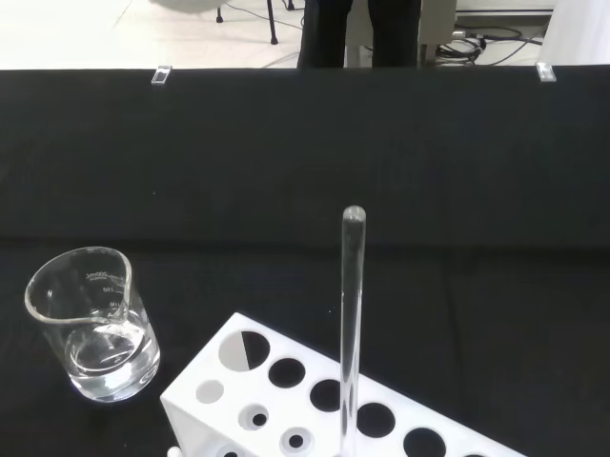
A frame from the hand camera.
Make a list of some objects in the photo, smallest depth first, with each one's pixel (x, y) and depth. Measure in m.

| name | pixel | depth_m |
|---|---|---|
| glass stirring rod | [354, 221] | 0.194 |
| white test tube rack | [217, 406] | 0.323 |
| clear glass beaker | [86, 302] | 0.430 |

